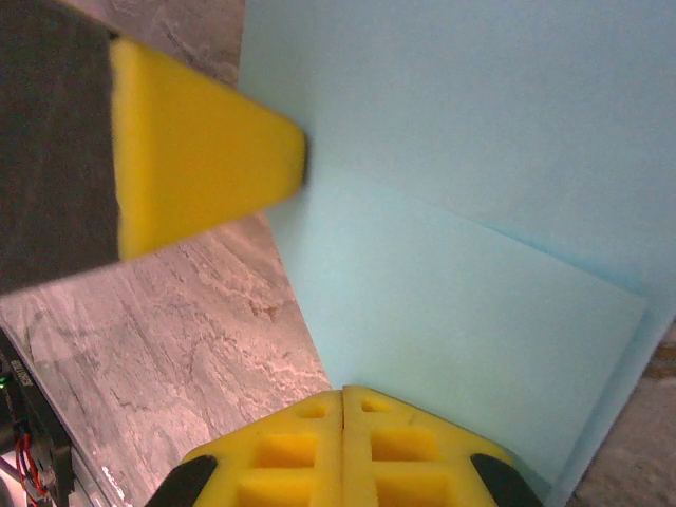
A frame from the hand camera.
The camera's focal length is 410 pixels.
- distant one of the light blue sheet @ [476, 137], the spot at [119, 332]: The spot at [119, 332].
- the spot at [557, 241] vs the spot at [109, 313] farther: The spot at [109, 313].
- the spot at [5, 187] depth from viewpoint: 6.2 centimetres.
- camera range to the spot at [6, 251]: 6.5 centimetres.
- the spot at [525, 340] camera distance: 6.7 centimetres.
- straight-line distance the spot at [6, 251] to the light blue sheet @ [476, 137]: 7.8 centimetres.
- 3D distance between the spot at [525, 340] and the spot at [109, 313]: 18.8 centimetres.
